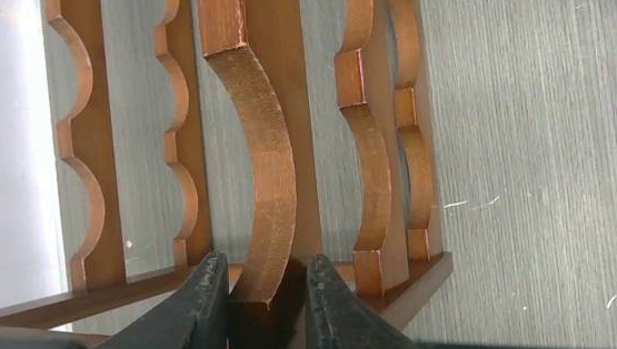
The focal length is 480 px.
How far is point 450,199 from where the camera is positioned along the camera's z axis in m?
0.360

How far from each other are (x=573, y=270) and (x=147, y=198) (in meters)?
0.373

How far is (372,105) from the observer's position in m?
0.234

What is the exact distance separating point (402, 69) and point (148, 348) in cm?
30.5

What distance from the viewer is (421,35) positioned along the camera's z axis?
357mm

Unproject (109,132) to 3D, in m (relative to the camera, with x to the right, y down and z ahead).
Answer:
(-0.140, -0.029, 0.330)

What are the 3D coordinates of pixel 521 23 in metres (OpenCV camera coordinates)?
(0.144, -0.102, 0.344)

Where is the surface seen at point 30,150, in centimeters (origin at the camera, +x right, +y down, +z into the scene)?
(-32.9, -2.9, 54.4)

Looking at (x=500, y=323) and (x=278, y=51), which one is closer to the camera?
(x=278, y=51)

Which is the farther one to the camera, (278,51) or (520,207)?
(520,207)

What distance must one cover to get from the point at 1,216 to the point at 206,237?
273 mm

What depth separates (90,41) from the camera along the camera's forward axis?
0.321m

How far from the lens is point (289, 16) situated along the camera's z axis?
14.7 centimetres

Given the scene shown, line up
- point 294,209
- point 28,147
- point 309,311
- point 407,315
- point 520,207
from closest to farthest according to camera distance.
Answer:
point 309,311 → point 294,209 → point 407,315 → point 520,207 → point 28,147

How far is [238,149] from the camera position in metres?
0.434

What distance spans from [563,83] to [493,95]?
1.68 inches

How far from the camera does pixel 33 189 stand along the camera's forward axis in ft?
1.779

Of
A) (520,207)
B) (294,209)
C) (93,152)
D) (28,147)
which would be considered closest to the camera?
(294,209)

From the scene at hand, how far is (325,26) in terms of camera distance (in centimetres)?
40.0

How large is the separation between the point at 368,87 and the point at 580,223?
193 millimetres

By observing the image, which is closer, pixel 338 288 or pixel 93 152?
pixel 338 288

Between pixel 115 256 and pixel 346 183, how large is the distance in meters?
0.185

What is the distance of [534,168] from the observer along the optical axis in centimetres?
33.9
